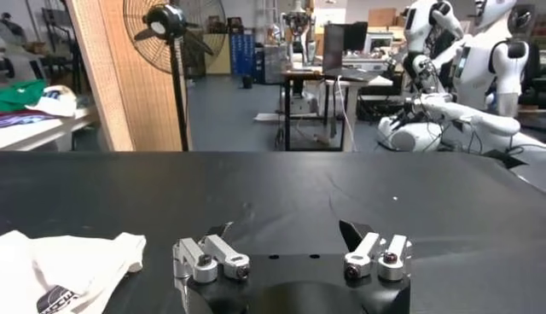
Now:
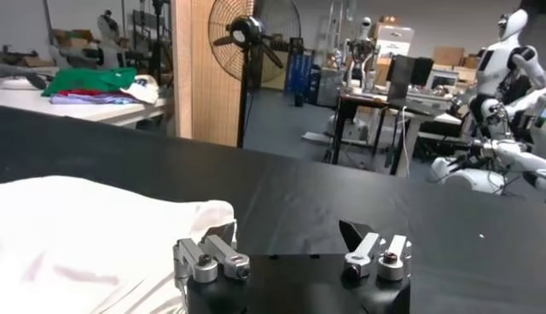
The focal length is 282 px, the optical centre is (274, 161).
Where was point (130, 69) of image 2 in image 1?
[37, 81]
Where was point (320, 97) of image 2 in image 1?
[267, 76]
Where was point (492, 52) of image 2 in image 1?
[415, 10]
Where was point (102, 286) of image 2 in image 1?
out of view
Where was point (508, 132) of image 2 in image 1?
[434, 86]
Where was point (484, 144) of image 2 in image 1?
[414, 101]
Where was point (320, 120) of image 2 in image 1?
[270, 99]
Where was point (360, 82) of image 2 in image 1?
[302, 55]
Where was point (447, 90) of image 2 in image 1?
[383, 52]
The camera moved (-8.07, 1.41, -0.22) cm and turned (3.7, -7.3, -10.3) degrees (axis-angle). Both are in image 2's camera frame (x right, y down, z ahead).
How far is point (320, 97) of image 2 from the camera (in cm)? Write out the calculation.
Same point in image 1: (267, 76)
Lens distortion: small
Corrected for the turn = (267, 76) rotated by (-3.7, 7.3, 10.3) degrees = (316, 98)
Disparity in x = 316 - 320 = -4 px, too small to triangulate
Estimated depth ~ 615.4 cm
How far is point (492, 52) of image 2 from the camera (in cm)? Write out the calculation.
Same point in image 1: (415, 10)
Lens distortion: small
Corrected for the turn = (415, 10) rotated by (-3.7, 7.3, 10.3) degrees = (483, 53)
Disparity in x = 483 - 492 = -9 px, too small to triangulate
Estimated depth ~ 215.6 cm
